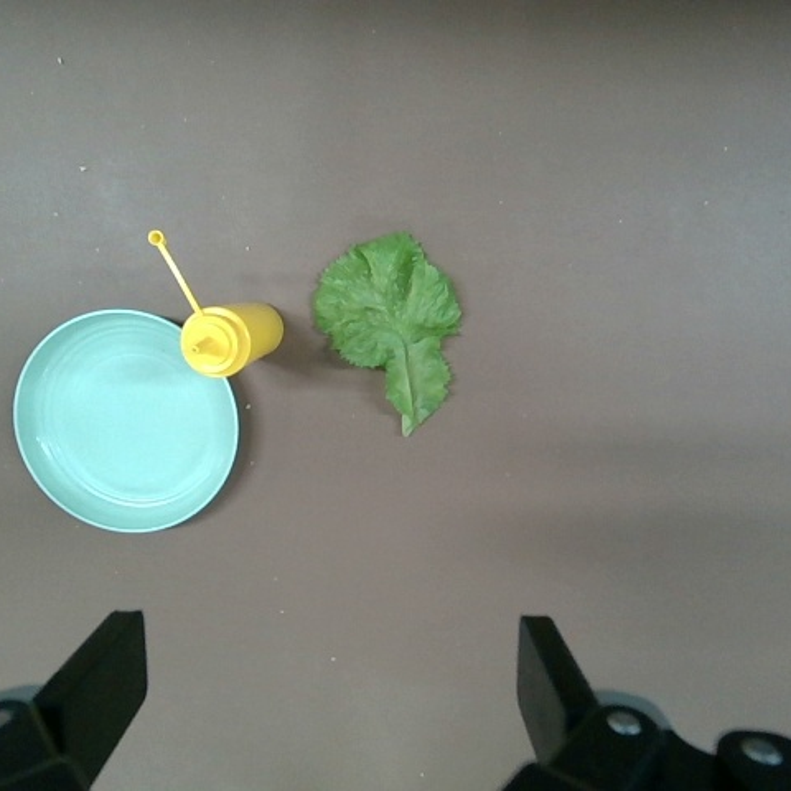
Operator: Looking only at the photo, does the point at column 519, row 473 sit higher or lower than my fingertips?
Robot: higher
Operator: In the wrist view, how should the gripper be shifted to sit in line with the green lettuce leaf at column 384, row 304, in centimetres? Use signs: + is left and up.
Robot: -1.9, 9.5
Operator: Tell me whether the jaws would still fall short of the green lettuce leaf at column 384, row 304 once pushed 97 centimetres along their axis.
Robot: no
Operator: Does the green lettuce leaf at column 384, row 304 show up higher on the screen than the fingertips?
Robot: yes
